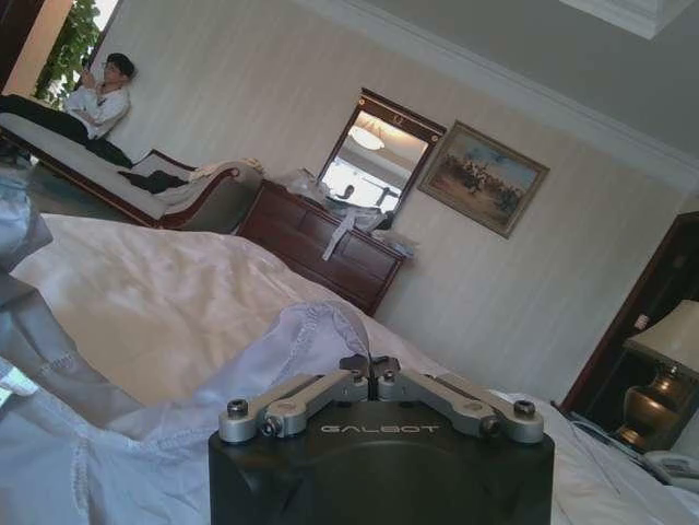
Depth of the surface at column 265, row 152 from the viewer?
11.9 feet

Depth of the surface at column 63, row 368 from the viewer?
1.1 feet

Depth of the surface at column 654, row 351 from the viewer?
6.3 feet

Depth of the surface at column 216, row 159 from the viewer?
12.1 feet

Depth of the surface at column 577, row 258 from the viewer?
10.7 feet

Depth of the surface at column 436, row 307 from the viewer?
11.2 feet

Estimate the camera's range to the surface at column 486, row 272.
11.0 feet

